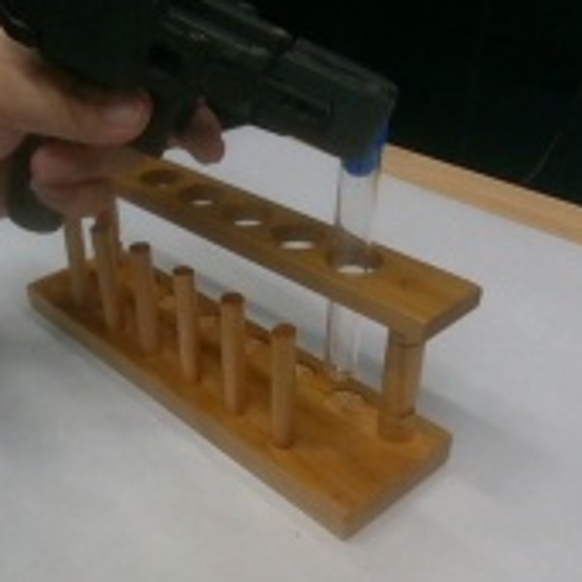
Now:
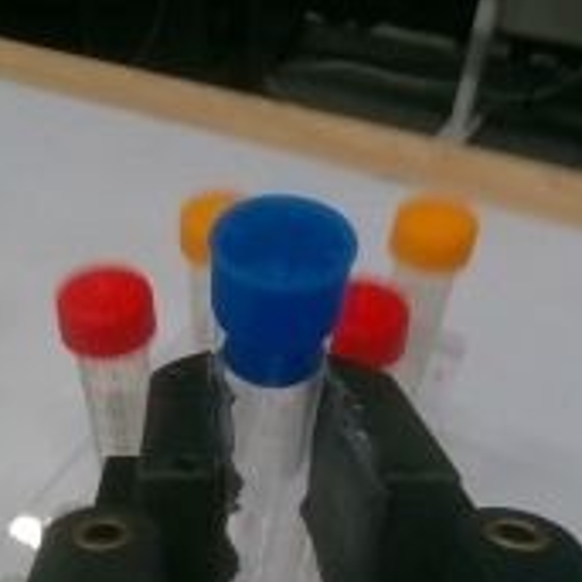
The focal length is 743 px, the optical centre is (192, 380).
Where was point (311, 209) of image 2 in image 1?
moved
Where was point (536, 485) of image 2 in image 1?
out of view
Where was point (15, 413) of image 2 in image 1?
out of view
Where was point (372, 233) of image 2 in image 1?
out of view
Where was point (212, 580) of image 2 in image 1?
on the gripper
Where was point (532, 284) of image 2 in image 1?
out of view
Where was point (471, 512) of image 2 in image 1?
on the gripper
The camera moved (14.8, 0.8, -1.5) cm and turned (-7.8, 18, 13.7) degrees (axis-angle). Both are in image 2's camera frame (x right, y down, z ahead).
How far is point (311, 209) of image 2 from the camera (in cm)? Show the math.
Match in image 1: it moved, so can't triangulate
Depth by eye ~ 7.0 cm
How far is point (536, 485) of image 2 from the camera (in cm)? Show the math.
Match in image 1: out of view, so can't triangulate
Depth by eye ~ 27.4 cm
